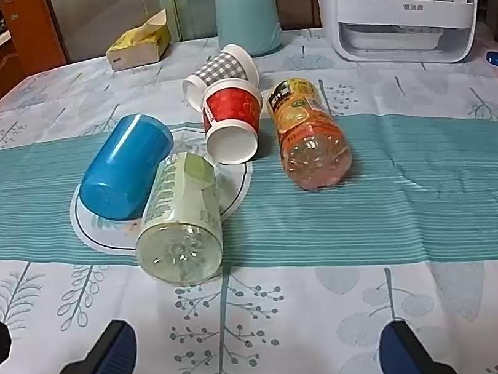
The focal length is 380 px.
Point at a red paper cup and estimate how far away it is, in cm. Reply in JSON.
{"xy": [230, 104], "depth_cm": 37.4}
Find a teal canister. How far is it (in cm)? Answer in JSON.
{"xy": [248, 20], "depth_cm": 56.2}
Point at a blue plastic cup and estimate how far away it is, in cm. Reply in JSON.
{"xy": [118, 181], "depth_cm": 32.5}
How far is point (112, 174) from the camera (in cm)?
32.7
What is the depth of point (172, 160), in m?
0.32
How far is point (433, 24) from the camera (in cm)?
47.9
